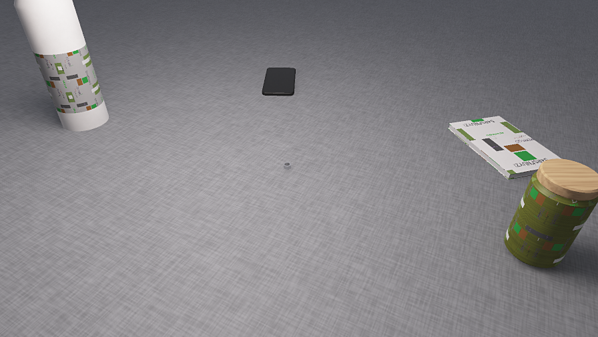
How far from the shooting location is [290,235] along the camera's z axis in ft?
1.783

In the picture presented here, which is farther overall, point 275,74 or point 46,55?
point 275,74

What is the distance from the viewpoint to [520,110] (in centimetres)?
85.6

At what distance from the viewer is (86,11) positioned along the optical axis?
58.45 inches

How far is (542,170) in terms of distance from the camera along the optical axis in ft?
1.490

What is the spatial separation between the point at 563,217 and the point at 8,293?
661 millimetres

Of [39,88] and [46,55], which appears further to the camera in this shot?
[39,88]

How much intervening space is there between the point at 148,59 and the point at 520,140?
0.953 meters

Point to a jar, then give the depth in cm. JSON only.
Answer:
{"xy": [552, 212], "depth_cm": 44.7}

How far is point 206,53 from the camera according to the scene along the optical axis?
3.693 ft

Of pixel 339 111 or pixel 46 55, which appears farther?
pixel 339 111

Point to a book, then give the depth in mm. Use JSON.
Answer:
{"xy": [502, 146], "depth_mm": 716}

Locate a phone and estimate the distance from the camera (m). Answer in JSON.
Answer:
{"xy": [279, 81], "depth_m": 0.949}

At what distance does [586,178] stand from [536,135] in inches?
14.58

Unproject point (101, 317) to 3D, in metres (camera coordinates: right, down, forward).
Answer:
(-0.225, 0.169, 0.437)

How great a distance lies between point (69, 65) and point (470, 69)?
0.956 metres

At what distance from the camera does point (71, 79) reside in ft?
2.322

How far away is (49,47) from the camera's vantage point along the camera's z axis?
0.667 m

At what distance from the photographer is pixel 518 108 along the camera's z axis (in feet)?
2.834

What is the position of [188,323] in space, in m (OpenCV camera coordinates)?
(-0.124, 0.174, 0.432)
